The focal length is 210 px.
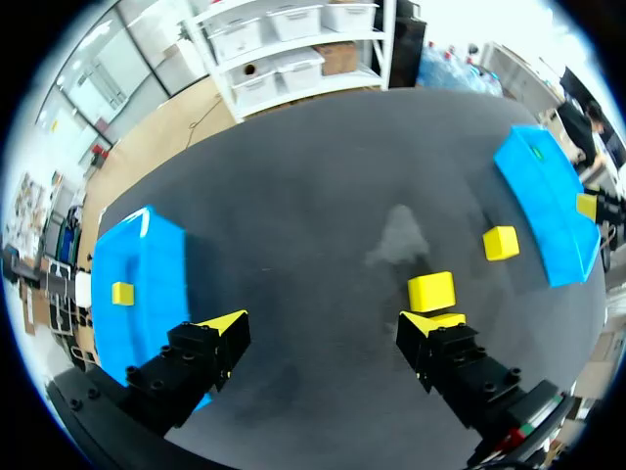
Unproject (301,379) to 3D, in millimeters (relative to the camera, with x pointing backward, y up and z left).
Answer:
(-163, -133, 20)

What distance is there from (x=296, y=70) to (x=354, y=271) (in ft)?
4.432

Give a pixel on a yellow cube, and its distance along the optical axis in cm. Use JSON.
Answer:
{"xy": [430, 290], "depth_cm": 15.0}

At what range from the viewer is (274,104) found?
116.5 cm

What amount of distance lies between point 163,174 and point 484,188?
496mm

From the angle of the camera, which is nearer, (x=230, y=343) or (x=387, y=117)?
(x=230, y=343)

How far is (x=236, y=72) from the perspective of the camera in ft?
2.917

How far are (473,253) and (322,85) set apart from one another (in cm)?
144.5

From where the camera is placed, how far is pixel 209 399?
155 millimetres

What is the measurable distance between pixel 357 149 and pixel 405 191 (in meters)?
0.079

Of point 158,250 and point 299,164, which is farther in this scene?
point 299,164

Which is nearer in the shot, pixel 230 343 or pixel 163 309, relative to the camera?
pixel 230 343

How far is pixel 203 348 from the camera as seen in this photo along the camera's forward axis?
0.061m

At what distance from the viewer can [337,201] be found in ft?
0.708

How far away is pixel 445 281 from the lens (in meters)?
0.150

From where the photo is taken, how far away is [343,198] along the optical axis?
216 mm

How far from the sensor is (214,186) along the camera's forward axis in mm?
240

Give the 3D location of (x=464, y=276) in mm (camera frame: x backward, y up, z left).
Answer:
(-177, -39, -149)
